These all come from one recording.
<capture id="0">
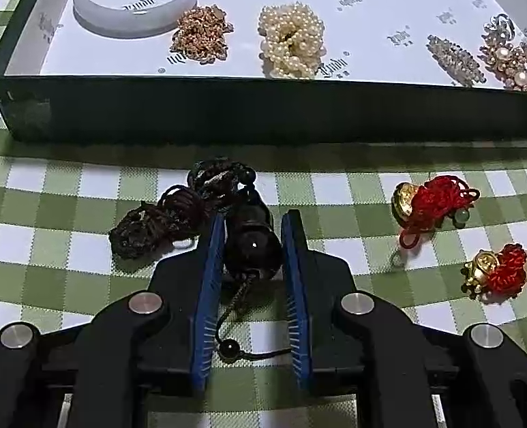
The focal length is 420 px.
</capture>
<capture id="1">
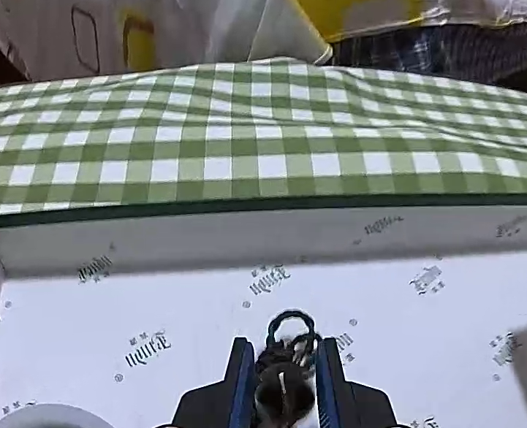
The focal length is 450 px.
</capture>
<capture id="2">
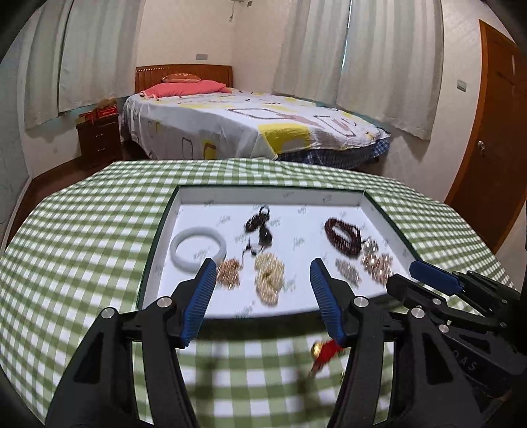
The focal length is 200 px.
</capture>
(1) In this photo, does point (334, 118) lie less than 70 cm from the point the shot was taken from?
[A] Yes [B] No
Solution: B
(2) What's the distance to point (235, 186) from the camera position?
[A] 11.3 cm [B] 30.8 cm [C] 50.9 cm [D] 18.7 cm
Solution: B
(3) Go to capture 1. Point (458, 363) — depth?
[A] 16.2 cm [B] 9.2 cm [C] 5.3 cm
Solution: A
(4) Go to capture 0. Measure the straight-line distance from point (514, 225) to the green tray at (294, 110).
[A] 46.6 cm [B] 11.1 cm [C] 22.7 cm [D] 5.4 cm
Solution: B
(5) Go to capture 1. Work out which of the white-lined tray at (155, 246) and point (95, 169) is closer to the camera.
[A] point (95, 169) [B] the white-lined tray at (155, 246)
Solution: B
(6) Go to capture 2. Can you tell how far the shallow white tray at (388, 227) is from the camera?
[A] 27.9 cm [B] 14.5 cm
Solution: A
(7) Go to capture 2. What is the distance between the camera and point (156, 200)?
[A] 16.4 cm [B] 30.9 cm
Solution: B
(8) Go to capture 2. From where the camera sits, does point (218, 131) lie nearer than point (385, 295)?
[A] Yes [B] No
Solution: B
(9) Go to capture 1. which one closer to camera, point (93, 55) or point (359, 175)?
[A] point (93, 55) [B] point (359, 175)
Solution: B
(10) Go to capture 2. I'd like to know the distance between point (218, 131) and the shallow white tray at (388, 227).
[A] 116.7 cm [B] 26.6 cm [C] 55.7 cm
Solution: C
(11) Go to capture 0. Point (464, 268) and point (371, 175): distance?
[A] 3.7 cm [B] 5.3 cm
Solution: B
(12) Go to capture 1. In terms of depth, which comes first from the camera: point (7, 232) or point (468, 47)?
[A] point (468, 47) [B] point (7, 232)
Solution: B
